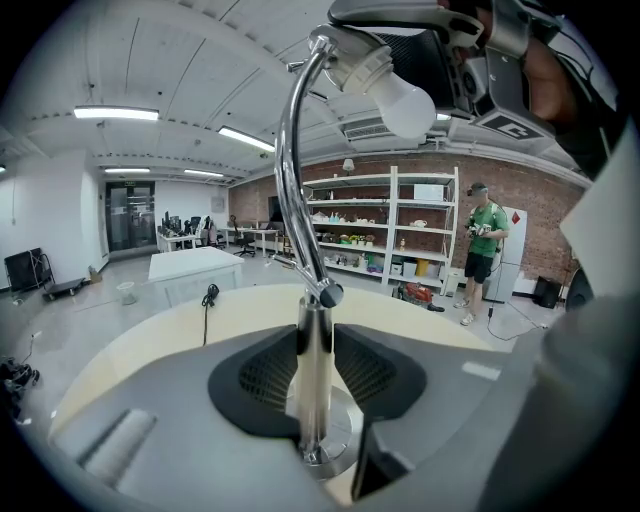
From where the picture was taken, the spot at pixel 257,224 is about 5.10 meters away.
The depth of the spot at pixel 223,323 is 0.37 meters.
The picture puts the spot at pixel 408,308 at a depth of 0.47 meters.
Taking depth into account, the spot at pixel 271,209 and the spot at pixel 408,308 are 4.43 meters apart.
The distance from the camera to the spot at pixel 269,128 is 2.50 meters.
Along the camera's viewing axis, the spot at pixel 269,150 is 2.77 meters out.
Along the camera's viewing axis, the spot at pixel 384,168 is 2.83 meters out.
